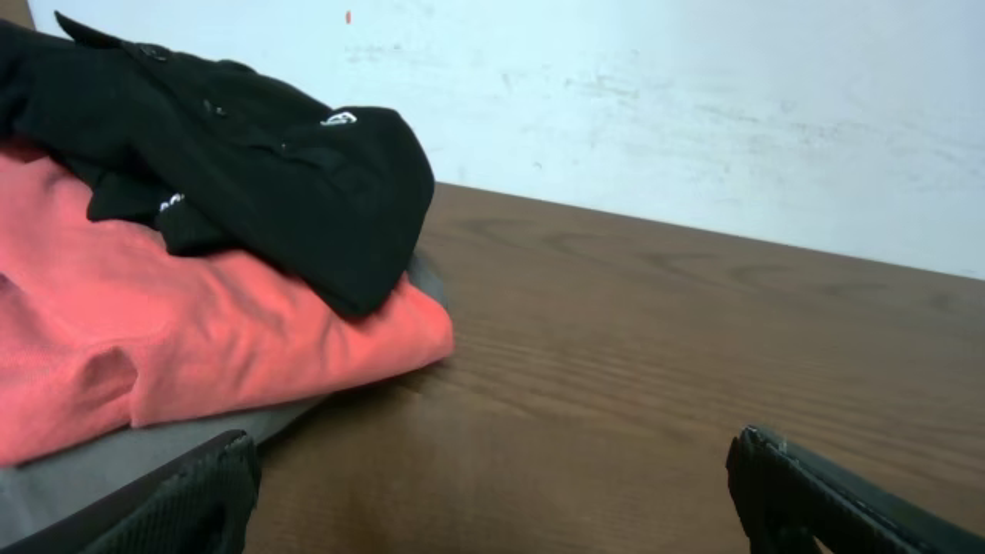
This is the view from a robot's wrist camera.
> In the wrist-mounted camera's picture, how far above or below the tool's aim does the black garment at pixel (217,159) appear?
up: 0.021 meters
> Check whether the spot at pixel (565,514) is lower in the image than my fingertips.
yes
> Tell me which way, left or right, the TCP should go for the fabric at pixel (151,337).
left
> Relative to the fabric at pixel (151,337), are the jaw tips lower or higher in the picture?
lower
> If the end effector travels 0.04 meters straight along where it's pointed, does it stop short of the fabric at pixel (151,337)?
yes
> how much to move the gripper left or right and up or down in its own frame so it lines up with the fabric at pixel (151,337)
left: 0.127 meters, then down: 0.029 meters
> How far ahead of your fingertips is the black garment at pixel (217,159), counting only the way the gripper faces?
about 0.156 meters
